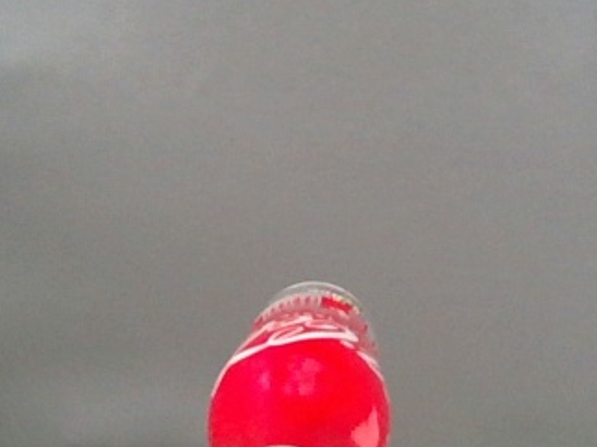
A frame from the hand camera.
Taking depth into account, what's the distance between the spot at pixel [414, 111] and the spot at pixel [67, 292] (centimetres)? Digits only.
38.2
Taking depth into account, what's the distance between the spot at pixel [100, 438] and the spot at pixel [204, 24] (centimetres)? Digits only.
42.1
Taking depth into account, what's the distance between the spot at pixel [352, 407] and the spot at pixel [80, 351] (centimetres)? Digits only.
59.6
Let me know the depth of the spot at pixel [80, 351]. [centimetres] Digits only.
71.0
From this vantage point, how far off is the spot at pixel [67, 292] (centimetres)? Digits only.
70.8
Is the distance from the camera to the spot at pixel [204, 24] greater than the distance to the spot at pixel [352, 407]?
yes
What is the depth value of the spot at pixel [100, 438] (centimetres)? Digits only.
71.3
